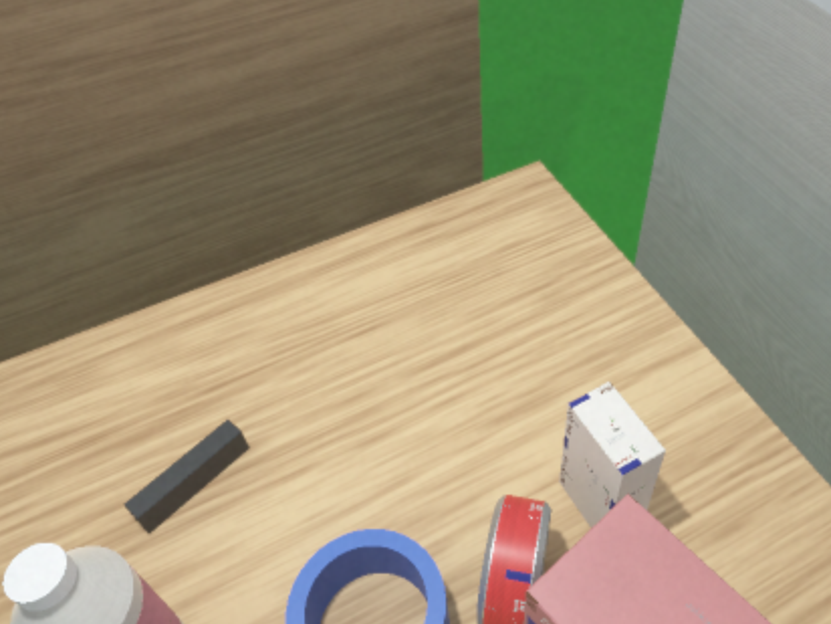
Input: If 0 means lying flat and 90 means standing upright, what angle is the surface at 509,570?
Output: ~25°.
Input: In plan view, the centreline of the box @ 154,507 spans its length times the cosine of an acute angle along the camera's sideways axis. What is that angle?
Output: ~46°.
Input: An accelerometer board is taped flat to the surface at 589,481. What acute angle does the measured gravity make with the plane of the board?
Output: ~0°.
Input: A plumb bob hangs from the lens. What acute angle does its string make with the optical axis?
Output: ~39°.
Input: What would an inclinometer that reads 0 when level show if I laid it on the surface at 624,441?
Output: ~0°.
